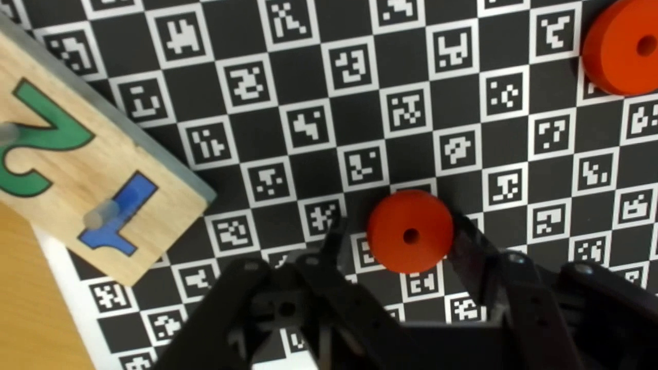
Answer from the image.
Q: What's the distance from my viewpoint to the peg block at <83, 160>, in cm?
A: about 13.5 cm
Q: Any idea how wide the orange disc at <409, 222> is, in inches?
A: about 1.3 in
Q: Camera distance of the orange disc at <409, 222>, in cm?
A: about 14.8 cm
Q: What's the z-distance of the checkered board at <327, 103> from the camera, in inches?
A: about 5.8 in
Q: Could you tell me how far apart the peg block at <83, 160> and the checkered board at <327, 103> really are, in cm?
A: about 9.1 cm
